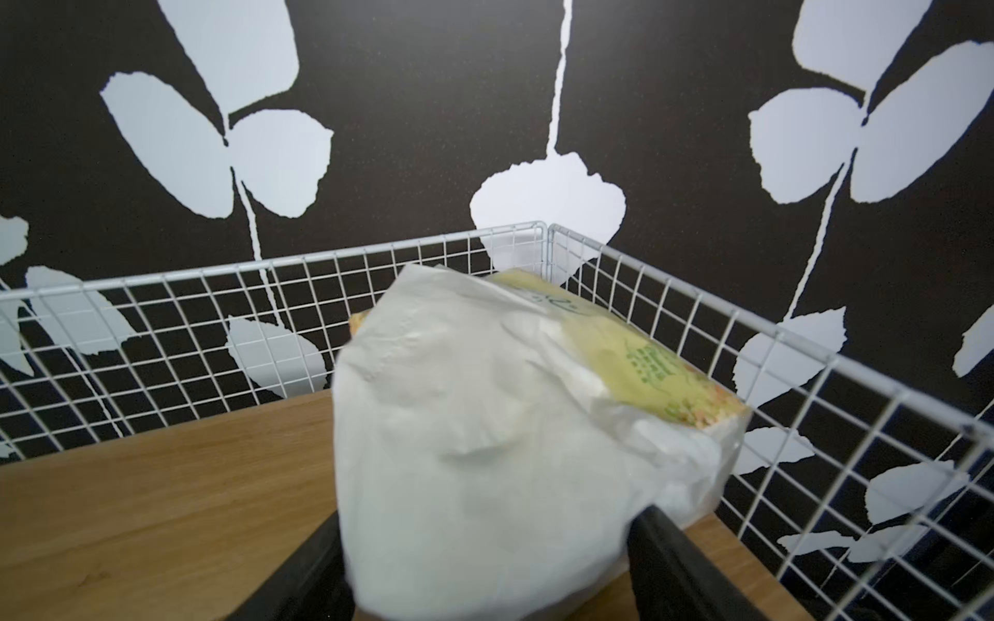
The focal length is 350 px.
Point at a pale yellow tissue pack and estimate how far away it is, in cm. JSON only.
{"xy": [484, 430], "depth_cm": 8.3}
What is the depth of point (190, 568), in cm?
11.6
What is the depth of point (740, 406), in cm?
10.5
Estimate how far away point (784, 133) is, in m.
0.22
